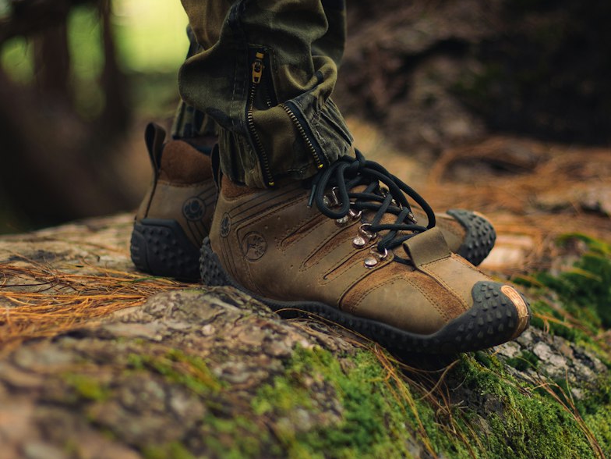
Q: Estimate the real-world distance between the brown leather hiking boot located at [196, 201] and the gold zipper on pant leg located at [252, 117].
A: 183 millimetres.
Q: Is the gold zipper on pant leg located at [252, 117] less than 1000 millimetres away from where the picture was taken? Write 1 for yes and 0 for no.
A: 1
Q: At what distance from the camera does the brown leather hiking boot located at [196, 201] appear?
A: 917 millimetres.
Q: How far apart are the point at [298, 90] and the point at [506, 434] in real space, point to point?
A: 284 millimetres.
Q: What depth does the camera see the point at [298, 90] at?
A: 771 millimetres.
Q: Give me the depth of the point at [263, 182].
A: 787 millimetres.
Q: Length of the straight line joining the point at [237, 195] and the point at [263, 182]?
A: 31 millimetres.
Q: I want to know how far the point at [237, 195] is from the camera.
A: 806 millimetres.
